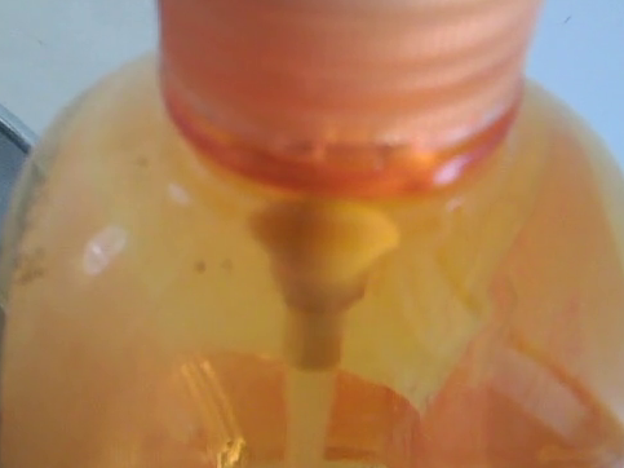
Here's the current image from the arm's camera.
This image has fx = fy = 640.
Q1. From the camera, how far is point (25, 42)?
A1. 13.5 in

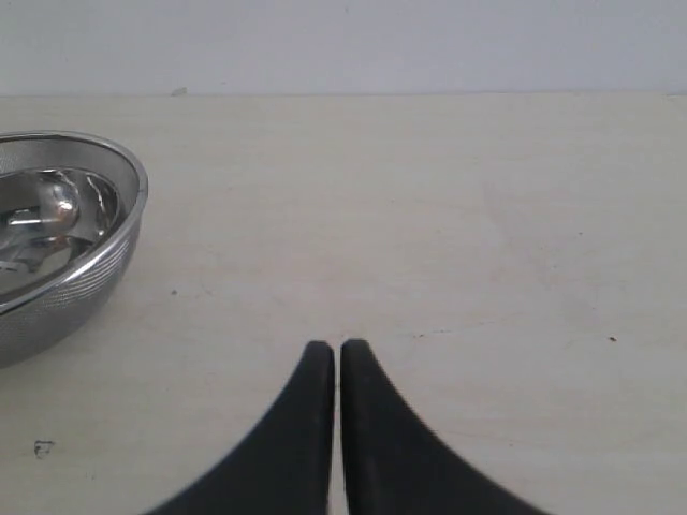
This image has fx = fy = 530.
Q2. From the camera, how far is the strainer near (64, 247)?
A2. 14.1 in

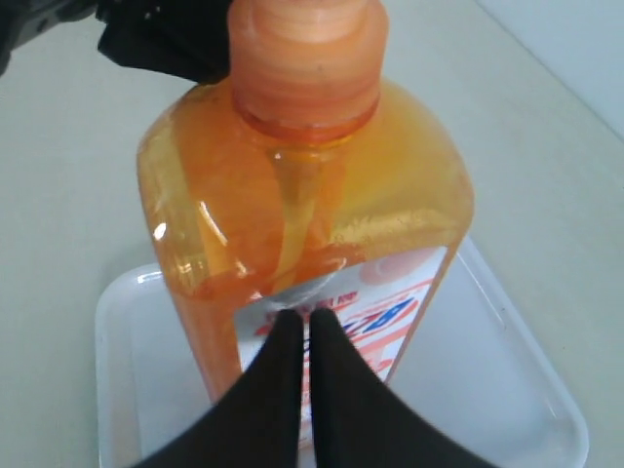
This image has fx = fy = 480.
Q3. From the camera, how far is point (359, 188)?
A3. 4.4 in

